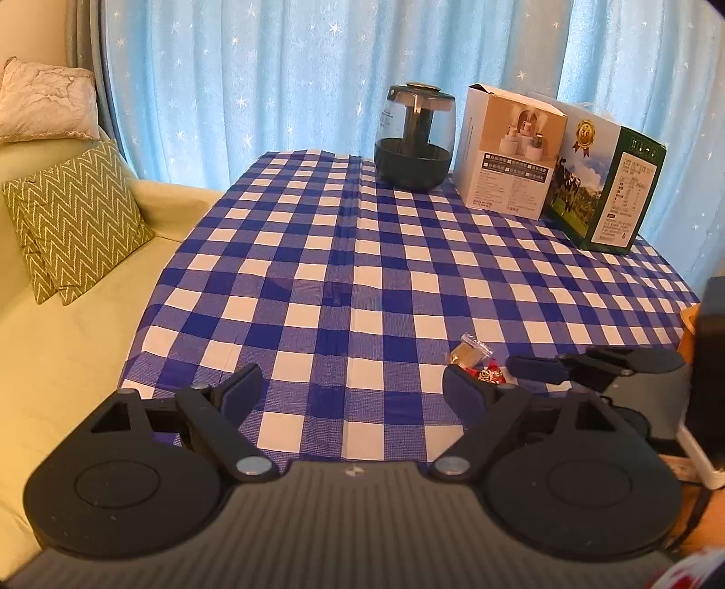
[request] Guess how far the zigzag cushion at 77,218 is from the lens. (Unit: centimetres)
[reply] Its depth is about 69.0 centimetres.
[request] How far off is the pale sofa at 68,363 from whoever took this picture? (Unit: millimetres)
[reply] That's 553 millimetres.
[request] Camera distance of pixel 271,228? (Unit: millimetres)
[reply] 386 millimetres or so.
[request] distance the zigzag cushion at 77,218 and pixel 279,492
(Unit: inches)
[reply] My estimate is 39.6 inches.
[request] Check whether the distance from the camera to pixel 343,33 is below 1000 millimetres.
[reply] Yes.
